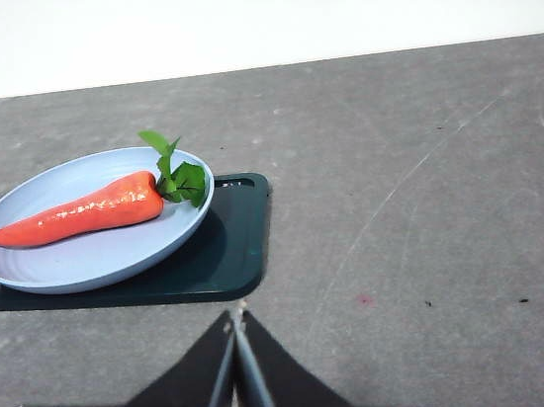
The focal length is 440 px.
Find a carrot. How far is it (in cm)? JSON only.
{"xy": [130, 202], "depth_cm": 35.5}
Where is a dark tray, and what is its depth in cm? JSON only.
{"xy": [218, 266], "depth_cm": 32.1}
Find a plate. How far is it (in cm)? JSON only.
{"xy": [99, 259], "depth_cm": 34.4}
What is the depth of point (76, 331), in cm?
29.9
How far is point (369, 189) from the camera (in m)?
0.379
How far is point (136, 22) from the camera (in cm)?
69.3
